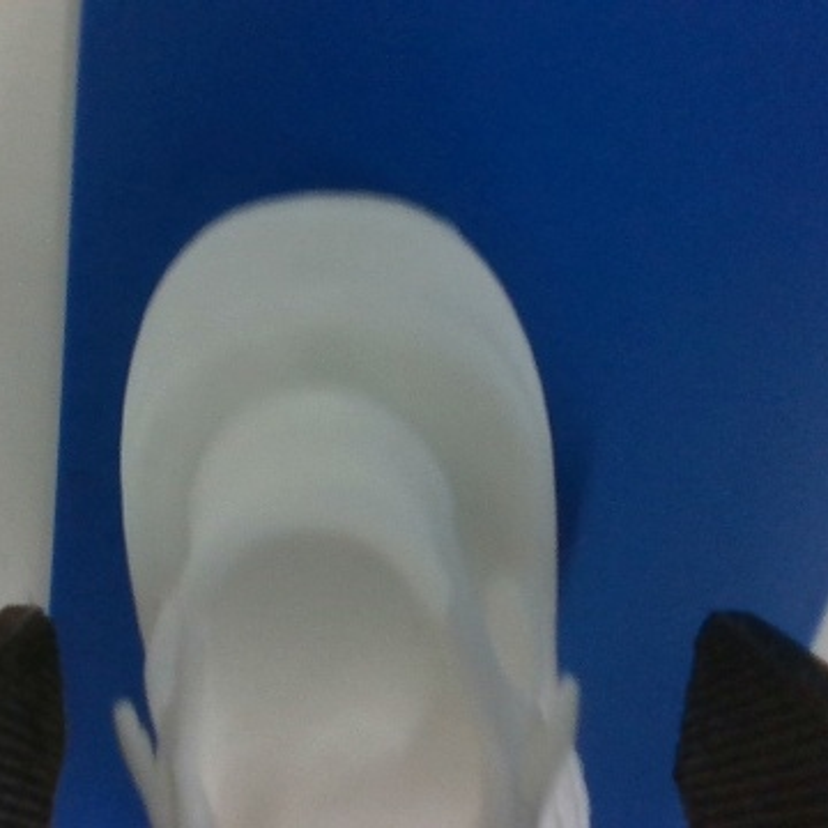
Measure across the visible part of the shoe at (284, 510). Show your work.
Physical size ≈ 5.9 cm
Edges: (123, 510), (553, 510)
Size in pixels = 553 − 123 = 430 px
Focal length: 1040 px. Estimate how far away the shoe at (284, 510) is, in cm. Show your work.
Distance from the camera = focal length × physical size / size in pixels = 1040 × 5.9 / 430 = 14.3 cm
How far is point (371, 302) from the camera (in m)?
0.132
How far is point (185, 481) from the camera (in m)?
0.139
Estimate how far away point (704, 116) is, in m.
0.123
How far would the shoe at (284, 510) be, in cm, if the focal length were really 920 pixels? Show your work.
Distance from the camera = focal length × physical size / size in pixels = 920 × 5.9 / 430 = 12.6 cm
